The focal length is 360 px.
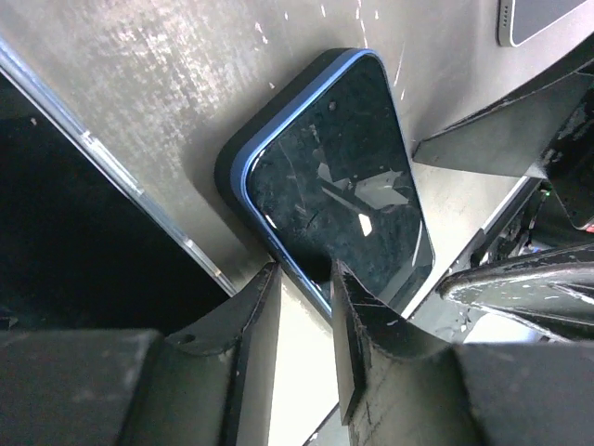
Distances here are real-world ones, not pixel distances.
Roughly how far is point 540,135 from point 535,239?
18.7 cm

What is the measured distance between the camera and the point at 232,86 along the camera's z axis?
0.379ft

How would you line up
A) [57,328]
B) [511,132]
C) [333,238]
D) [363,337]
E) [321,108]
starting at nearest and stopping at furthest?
[363,337], [57,328], [321,108], [333,238], [511,132]

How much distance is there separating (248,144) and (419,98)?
4.39 inches

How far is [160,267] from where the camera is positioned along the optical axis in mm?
109

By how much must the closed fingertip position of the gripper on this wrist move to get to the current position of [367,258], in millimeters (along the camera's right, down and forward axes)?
(29, -3, 15)

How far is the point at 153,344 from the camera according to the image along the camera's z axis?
0.037 meters

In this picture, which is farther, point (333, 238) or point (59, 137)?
point (333, 238)

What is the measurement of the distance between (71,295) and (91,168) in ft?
0.115

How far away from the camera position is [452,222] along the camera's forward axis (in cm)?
25.7

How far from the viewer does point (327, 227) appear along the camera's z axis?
139mm

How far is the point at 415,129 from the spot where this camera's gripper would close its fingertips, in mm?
98

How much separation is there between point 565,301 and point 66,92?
169 mm

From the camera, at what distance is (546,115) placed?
0.557 feet

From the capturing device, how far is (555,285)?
0.122 metres

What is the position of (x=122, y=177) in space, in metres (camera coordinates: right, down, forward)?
(-0.046, -0.012, 0.093)

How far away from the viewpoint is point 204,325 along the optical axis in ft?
0.270

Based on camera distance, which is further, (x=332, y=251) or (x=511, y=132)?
(x=511, y=132)

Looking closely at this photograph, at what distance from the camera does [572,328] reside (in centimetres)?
14.0

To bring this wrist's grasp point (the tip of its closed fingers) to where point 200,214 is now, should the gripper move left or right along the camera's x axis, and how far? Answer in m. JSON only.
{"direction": "left", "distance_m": 0.035}

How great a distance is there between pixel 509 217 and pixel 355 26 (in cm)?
24.3

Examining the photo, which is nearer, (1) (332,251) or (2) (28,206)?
(2) (28,206)

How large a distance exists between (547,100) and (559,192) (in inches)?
2.11

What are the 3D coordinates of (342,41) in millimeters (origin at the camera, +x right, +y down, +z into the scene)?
(15, -70, 138)

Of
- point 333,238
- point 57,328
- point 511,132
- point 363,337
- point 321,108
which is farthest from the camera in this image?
point 511,132

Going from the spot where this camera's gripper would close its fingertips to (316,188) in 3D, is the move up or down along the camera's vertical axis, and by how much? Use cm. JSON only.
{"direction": "up", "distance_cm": 3.2}

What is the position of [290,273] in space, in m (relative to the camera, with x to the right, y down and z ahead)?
(-0.005, 0.020, 0.143)
